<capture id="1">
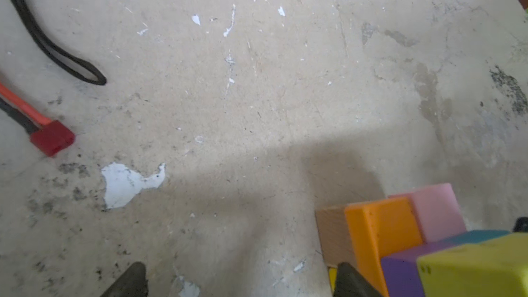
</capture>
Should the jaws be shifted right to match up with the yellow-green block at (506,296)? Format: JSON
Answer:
{"estimate": true}
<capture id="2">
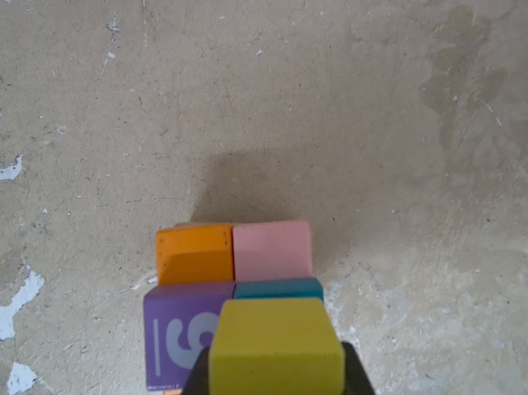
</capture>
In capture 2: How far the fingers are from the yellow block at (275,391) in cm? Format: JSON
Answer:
{"estimate_cm": 2.9}
